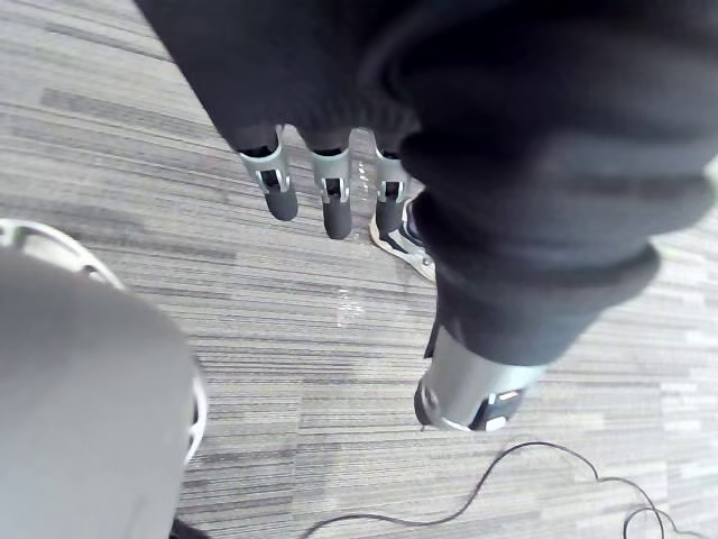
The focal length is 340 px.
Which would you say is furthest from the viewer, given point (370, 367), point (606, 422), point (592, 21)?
point (606, 422)

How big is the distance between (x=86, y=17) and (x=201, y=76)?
72.6 cm

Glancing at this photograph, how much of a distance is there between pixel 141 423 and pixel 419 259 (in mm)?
647

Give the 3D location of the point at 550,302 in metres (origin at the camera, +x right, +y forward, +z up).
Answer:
(0.034, 0.063, -0.003)

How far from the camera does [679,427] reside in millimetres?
899

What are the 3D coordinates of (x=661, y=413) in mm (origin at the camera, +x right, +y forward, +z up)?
(770, 883, -339)

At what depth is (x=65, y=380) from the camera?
0.280 feet

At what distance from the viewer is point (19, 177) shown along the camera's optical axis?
485mm

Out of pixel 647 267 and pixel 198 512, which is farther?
pixel 198 512

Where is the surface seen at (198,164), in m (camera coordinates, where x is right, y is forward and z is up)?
(-0.290, 0.570, 0.203)

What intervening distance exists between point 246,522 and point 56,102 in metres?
0.732

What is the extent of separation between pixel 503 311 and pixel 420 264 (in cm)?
65.5

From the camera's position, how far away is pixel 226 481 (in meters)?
0.562

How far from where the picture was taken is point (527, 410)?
30.07 inches

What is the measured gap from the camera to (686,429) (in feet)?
2.972

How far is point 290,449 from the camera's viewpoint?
1.969ft

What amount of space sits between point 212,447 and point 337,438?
0.212m

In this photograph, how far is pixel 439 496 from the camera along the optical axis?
0.677m

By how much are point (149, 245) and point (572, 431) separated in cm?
96.1

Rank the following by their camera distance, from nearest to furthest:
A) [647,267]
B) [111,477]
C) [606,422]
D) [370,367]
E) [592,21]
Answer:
[592,21] < [647,267] < [111,477] < [370,367] < [606,422]

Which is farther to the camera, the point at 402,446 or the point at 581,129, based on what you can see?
the point at 402,446

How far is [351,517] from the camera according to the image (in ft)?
2.034

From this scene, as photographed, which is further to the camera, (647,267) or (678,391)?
(678,391)
